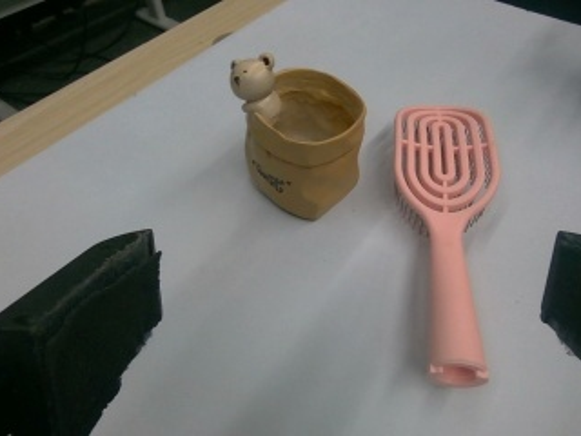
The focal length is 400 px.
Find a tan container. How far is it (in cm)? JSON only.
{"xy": [304, 149], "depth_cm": 23.2}
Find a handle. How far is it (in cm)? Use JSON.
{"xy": [456, 366], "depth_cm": 19.9}
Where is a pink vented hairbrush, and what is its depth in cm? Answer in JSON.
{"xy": [445, 166], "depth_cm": 28.4}
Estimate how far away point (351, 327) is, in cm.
24.6
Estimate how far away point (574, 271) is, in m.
0.078
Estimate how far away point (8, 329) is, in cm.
5.3
